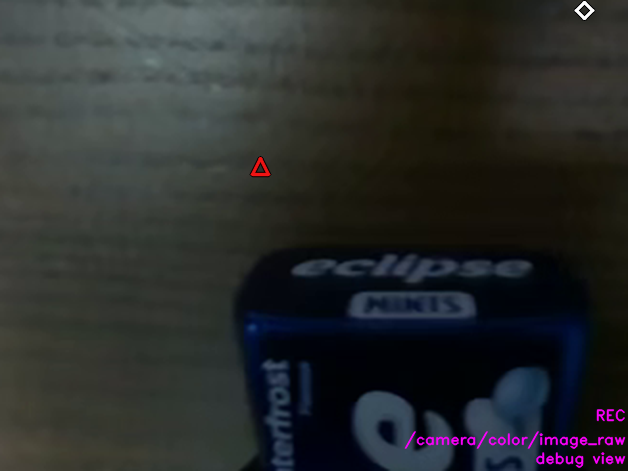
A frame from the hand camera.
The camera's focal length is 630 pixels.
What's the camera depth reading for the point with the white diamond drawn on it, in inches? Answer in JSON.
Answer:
{"value_in": 2.8}
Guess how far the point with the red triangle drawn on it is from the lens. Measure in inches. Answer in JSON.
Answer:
{"value_in": 3.3}
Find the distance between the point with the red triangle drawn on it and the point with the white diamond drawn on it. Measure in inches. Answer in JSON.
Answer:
{"value_in": 1.7}
